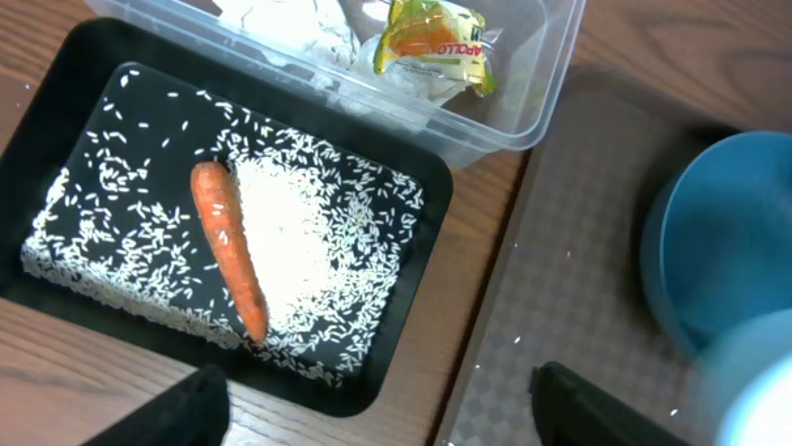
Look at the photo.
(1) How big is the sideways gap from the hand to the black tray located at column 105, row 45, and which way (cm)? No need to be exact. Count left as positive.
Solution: 19
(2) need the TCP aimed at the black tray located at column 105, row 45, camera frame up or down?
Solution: up
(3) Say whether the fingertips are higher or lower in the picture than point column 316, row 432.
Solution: higher
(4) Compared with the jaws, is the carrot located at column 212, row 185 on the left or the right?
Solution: left
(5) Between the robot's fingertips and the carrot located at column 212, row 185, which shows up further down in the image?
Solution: the robot's fingertips
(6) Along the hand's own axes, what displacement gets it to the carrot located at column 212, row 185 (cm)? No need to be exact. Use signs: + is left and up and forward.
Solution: (11, -2, 20)
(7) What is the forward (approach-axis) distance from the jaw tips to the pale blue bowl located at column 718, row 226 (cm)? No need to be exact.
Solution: 26
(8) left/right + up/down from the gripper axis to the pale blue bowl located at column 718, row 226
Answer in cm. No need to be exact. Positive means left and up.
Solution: (-29, -8)
